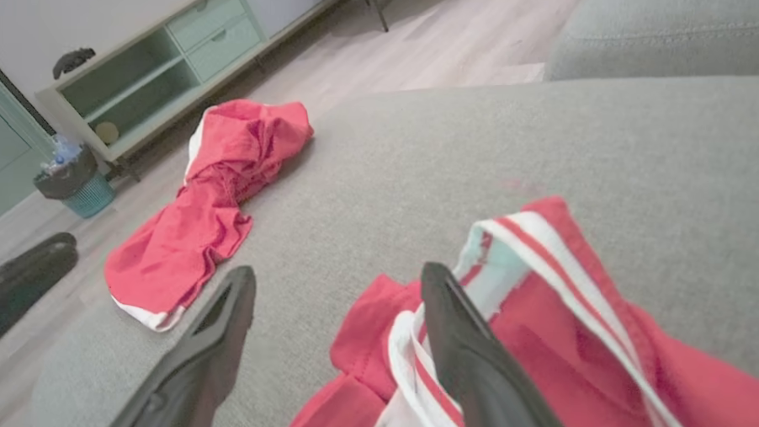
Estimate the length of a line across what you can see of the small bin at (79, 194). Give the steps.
True size ≈ 22.7 cm
Endpoints: (62, 167), (93, 215)
Apparent size = √((93 − 62)² + (215 − 167)²) = 57 px
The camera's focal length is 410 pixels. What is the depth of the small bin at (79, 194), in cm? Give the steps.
Depth = focal length × true size / apparent size = 410 × 22.7 / 57 = 163.3 cm
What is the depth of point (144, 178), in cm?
189.9
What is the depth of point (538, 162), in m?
0.250
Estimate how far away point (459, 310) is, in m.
0.088
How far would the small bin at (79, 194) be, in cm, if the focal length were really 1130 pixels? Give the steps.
Depth = focal length × true size / apparent size = 1130 × 22.7 / 57 = 450.0 cm
